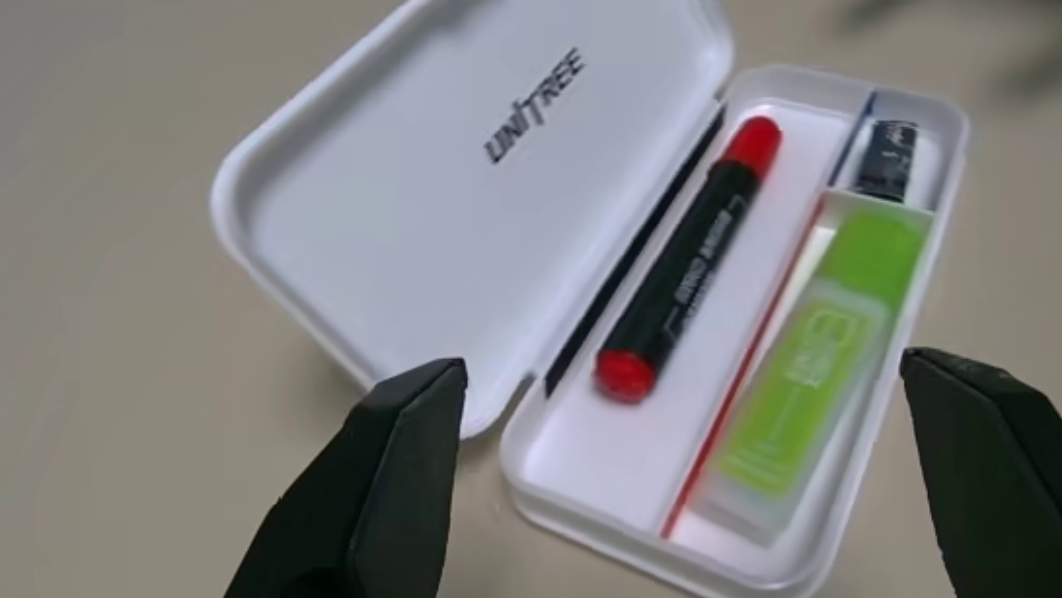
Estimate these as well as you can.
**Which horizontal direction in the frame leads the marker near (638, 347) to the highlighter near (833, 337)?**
right

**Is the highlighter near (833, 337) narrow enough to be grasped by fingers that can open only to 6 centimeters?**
yes

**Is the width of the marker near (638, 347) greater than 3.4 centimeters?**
no

